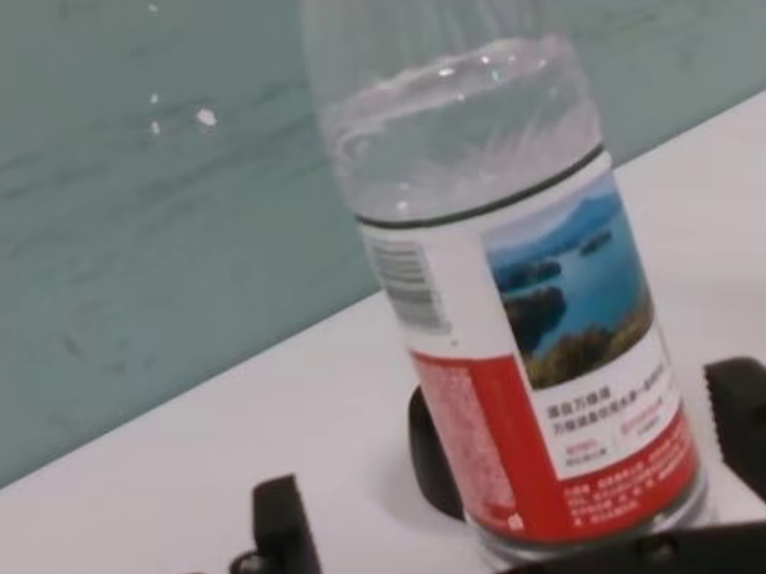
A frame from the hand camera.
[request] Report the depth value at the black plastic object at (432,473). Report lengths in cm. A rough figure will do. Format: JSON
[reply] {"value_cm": 36}
